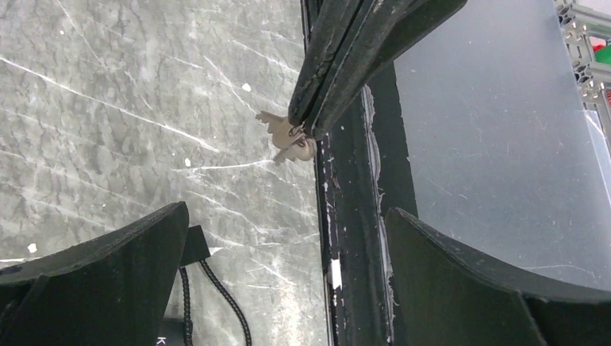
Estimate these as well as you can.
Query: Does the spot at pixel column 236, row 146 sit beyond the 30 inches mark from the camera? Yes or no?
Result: no
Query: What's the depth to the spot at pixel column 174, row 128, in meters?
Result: Looks like 0.338 meters.
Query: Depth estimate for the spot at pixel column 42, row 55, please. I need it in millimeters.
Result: Depth: 311 millimeters.
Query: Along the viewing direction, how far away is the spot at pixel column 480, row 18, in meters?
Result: That's 0.552 meters.
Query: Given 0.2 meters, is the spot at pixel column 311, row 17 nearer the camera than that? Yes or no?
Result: no
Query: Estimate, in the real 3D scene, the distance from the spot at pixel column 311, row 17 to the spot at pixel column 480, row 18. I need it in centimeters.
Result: It comes to 30.6 centimeters.
